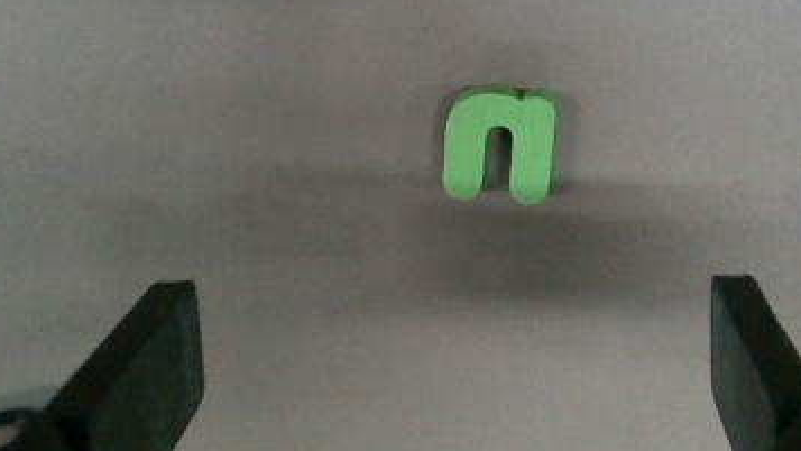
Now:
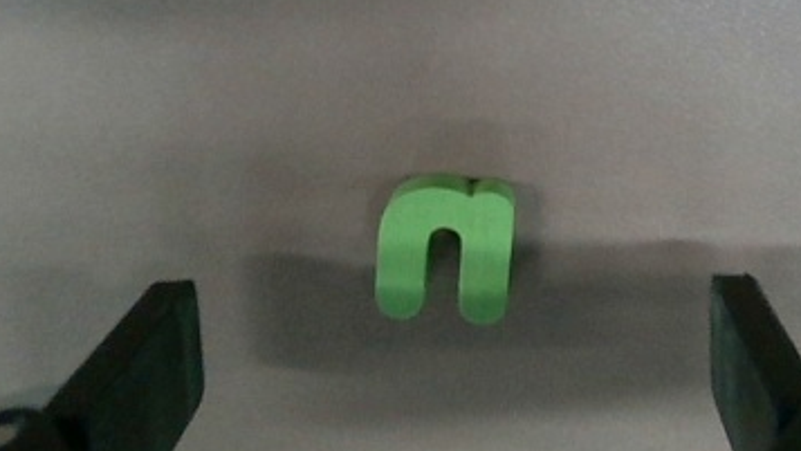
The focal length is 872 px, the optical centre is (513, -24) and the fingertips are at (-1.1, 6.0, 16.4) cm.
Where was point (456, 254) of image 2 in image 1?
[508, 147]
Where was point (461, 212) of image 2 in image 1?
[512, 113]
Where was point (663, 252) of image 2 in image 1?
[676, 151]
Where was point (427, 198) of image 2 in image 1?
[485, 102]
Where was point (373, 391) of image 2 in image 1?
[429, 268]
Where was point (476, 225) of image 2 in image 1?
[525, 124]
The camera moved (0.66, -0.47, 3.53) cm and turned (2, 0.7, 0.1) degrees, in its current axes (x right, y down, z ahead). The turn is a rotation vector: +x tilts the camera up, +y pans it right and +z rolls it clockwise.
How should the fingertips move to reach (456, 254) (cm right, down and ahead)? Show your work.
Match in image 1: (508, 147)
Lens distortion: small
Corrected for the turn = (508, 147) rotated by (-2, -0.7, -0.1) degrees = (498, 179)
Shift in y = 179 - 254 = -75 px
Pixels from centre = 179 - (-24) = 203 px
Depth = (focal length * move down - pixels from centre * move ahead) / shift = (872 * (-0.47) - 203 * 3.53) / (-75) = (-409.84 - 716.59) / (-75) = -1126.43 / (-75) = 15.0 cm
Right of the camera = (x - centre x) * depth / focal length = (456 - 513) * 15.0 / 872 = -1.0 cm
Down from the camera = (y - centre y) * depth / focal length = (254 - (-24)) * 15.0 / 872 = 4.8 cm
From the fingertips = (right, down, depth) - fingertips = (-1.0, 4.8, 15.0) - (-1.1, 6.0, 16.4) = (0.1, -1.2, -1.4) cm
Between the fingers? maybe
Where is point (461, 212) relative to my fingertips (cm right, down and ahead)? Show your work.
Match in image 1: (512, 113)
Lens distortion: small
Corrected for the turn = (512, 113) rotated by (-2, -0.7, -0.1) degrees = (502, 144)
Shift in y = 144 - 212 = -68 px
Pixels from centre = 144 - (-24) = 168 px
Depth = (focal length * move down - pixels from centre * move ahead) / shift = (872 * (-0.47) - 168 * 3.53) / (-68) = (-409.84 - 593.04) / (-68) = -1002.88 / (-68) = 14.7 cm
Right of the camera = (x - centre x) * depth / focal length = (461 - 513) * 14.7 / 872 = -0.9 cm
Down from the camera = (y - centre y) * depth / focal length = (212 - (-24)) * 14.7 / 872 = 4.0 cm
From the fingertips = (right, down, depth) - fingertips = (-0.9, 4.0, 14.7) - (-1.1, 6.0, 16.4) = (0.2, -2.0, -1.7) cm
Between the fingers? no
